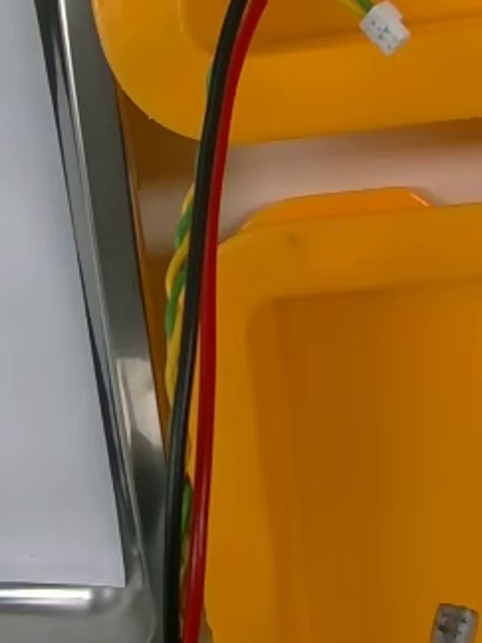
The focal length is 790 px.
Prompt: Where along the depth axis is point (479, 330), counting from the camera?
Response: 0.225 m

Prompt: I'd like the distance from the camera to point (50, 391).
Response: 0.237 m

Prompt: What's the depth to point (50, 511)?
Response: 0.251 m

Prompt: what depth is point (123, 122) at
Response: 0.186 m

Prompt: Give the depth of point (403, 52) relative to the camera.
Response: 0.140 m

